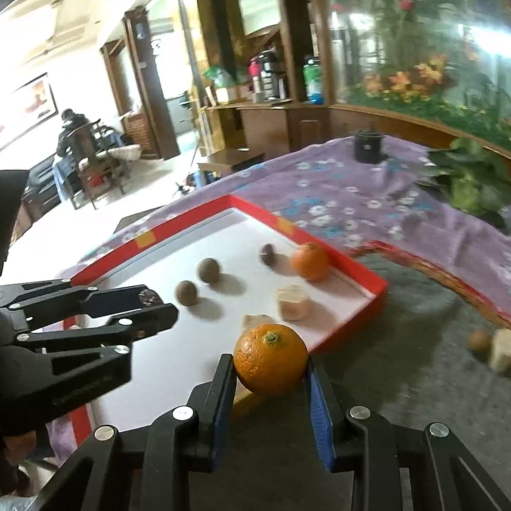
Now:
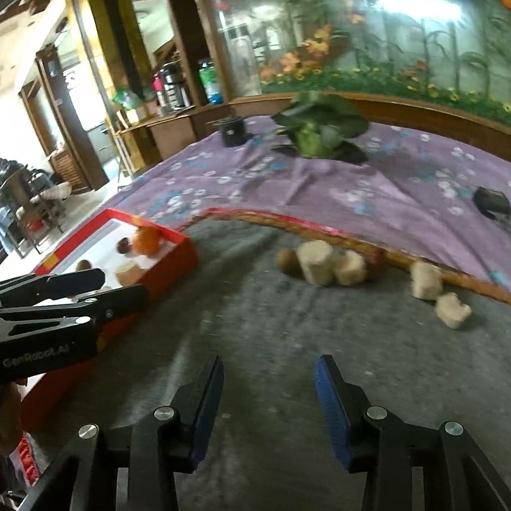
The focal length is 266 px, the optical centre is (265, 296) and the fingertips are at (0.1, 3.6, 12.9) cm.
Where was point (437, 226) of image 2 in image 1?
out of view
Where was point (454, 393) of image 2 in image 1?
out of view
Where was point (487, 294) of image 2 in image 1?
out of view
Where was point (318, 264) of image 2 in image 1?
[509, 356]
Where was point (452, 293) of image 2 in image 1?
out of view
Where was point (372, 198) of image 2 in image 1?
out of view
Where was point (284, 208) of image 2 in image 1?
[456, 269]
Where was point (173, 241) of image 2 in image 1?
[354, 279]
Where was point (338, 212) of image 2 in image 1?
[499, 289]
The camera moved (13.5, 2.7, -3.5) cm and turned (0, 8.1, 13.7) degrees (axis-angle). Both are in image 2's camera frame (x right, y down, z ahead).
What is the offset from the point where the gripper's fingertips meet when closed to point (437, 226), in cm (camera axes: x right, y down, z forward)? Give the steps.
Same point in image 1: out of view, so can't triangulate
Depth by eye ~ 22.1 cm
Right of the camera ~ 17.3 cm
Down from the camera ~ -7.1 cm
Offset = (right, down, depth) - fingertips = (17.3, -7.1, 22.1) - (0.1, 3.6, 12.9) = (17.2, -10.7, 9.2) cm
Would closing now pinch that exact spot? no
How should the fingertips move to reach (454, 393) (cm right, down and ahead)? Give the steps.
Same point in image 1: out of view, so can't triangulate
Depth by eye ~ 13.4 cm
Right of the camera ~ 12.5 cm
Down from the camera ~ 6.4 cm
Offset = (right, down, depth) - fingertips = (12.5, 6.4, 13.4) - (0.1, 3.6, 12.9) = (12.4, 2.8, 0.5) cm
Would closing now pinch that exact spot? no
